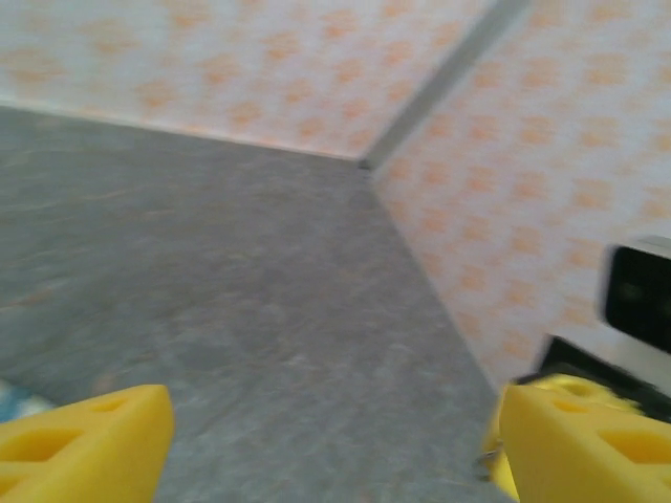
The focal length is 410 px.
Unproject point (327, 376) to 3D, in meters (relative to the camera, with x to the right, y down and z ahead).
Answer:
(-0.003, 0.150, 0.499)

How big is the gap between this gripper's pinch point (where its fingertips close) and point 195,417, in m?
0.34

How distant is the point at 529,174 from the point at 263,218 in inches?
18.13

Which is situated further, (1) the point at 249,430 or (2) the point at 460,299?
(2) the point at 460,299

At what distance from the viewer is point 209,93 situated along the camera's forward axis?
60.5 cm

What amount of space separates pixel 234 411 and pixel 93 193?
0.29m

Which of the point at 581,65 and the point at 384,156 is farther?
the point at 384,156

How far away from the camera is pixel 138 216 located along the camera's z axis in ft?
1.57

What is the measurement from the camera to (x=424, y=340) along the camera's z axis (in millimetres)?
650

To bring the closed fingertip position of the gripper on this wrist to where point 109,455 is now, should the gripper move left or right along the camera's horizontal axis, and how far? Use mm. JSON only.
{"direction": "left", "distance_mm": 39}

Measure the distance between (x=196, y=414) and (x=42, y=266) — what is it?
20.1 cm

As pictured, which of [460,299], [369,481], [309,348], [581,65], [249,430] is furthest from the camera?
[460,299]

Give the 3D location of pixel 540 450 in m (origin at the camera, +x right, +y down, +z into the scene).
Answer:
(0.040, 0.038, 0.078)

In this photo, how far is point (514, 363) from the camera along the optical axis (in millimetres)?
736

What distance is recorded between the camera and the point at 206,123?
64.6 centimetres

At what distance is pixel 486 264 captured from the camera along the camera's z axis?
76.7 centimetres

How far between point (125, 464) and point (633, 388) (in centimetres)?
20.6

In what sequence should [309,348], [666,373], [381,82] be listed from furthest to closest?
[381,82]
[309,348]
[666,373]

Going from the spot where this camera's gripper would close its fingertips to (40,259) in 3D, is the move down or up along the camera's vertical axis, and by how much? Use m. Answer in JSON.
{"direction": "up", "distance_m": 0.028}

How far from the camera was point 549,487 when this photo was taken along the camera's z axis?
0.07 meters

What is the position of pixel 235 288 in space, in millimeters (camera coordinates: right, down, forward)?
(-115, 44, 498)

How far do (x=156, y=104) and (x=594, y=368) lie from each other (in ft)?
1.96

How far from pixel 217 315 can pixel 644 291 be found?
1.282 ft

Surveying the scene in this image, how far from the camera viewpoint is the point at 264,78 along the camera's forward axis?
2.068 feet

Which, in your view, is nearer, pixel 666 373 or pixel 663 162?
pixel 666 373

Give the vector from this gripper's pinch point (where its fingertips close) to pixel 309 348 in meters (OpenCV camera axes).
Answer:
(-0.027, 0.084, 0.416)

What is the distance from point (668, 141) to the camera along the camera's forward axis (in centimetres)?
57.2
